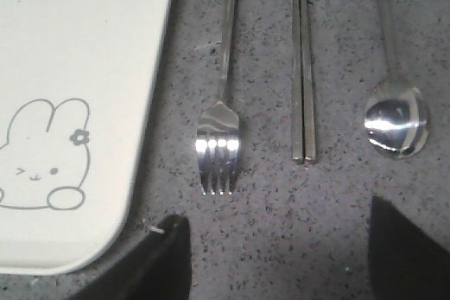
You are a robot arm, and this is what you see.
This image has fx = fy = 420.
Question: Suppose the rabbit drawing gets nudged to the right in the picture; would it end up more centred?
Answer: yes

Question: Seen from the wrist camera, if a straight sideways move brings the gripper against the rabbit drawing, which side of the rabbit drawing, left or right, gets touched?
Answer: right

